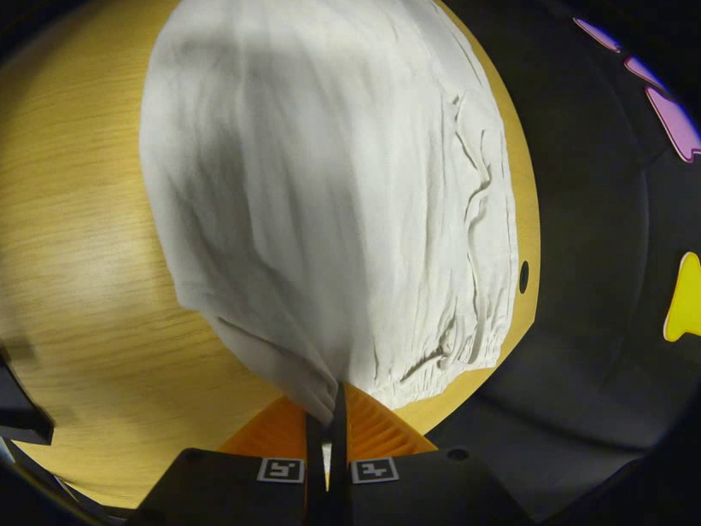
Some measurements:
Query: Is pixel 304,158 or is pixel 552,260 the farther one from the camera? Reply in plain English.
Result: Checking pixel 304,158 against pixel 552,260, the farther from the camera turns out to be pixel 552,260.
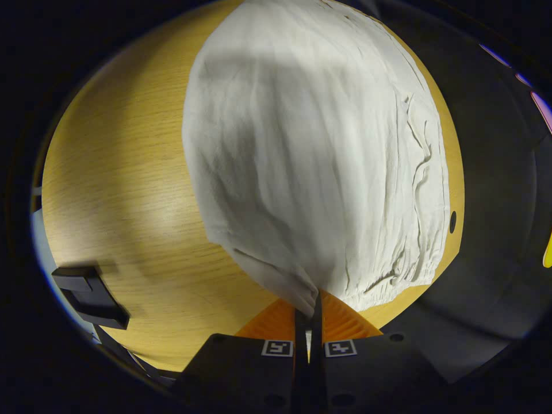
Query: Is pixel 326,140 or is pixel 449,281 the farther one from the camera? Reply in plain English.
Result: Checking pixel 326,140 against pixel 449,281, the farther from the camera turns out to be pixel 449,281.
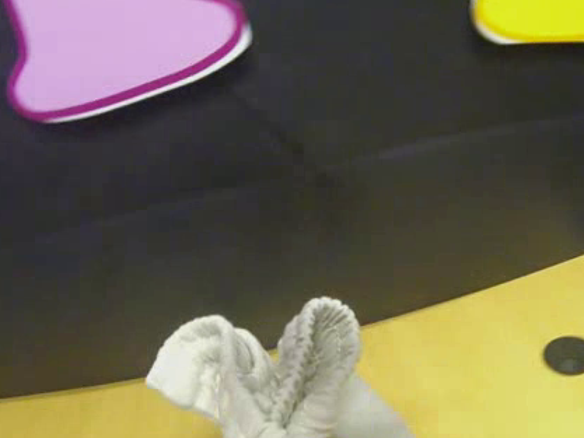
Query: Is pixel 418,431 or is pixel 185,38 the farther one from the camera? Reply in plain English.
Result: Checking pixel 418,431 against pixel 185,38, the farther from the camera turns out to be pixel 418,431.
